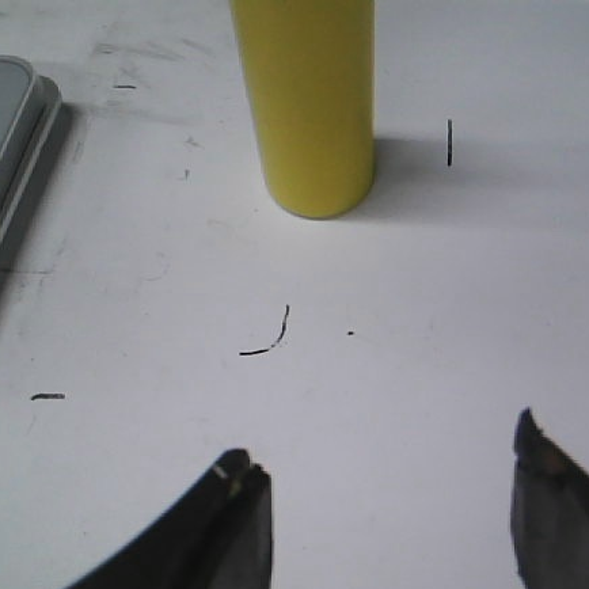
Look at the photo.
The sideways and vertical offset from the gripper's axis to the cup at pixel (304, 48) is 0.03 m to the left and 0.07 m up.
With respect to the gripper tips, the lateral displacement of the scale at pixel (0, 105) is 0.21 m to the left.
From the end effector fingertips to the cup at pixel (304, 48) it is 0.22 m.
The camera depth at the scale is 0.37 m.
